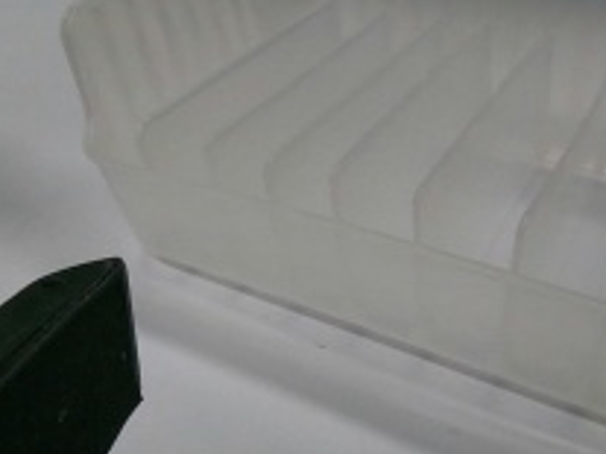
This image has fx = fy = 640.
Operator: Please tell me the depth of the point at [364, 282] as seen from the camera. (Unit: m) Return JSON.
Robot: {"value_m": 0.189}
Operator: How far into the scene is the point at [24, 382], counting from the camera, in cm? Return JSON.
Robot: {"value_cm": 6.8}
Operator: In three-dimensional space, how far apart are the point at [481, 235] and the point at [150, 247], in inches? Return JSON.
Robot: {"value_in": 5.0}
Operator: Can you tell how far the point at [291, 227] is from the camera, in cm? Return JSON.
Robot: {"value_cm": 19.1}
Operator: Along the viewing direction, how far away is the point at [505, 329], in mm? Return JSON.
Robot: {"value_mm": 164}
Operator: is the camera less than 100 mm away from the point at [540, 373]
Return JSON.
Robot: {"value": false}
